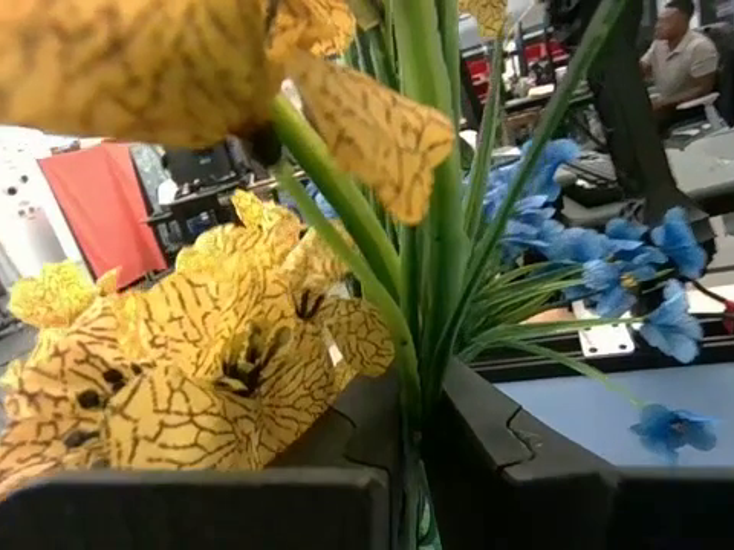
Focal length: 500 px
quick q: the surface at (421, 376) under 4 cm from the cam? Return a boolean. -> False
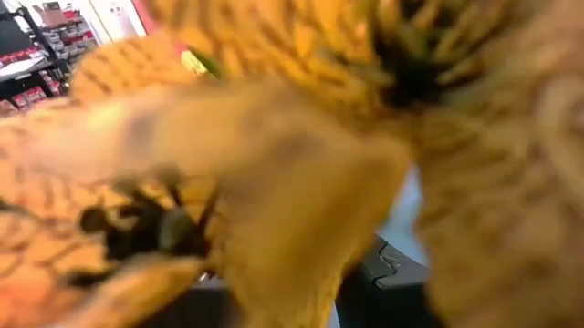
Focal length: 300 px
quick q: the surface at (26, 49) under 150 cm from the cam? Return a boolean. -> False
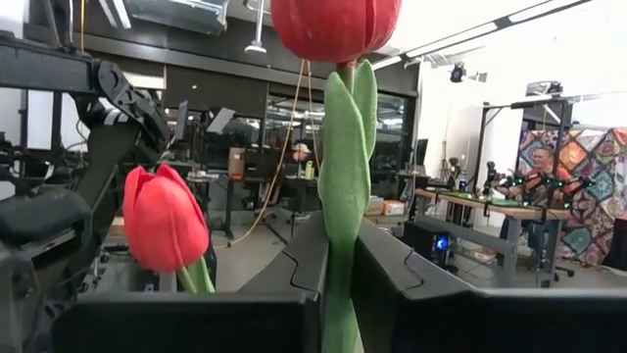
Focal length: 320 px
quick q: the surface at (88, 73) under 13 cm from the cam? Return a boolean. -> False
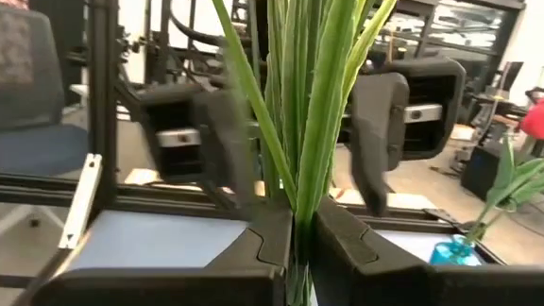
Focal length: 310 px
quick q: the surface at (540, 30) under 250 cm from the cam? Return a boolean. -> False
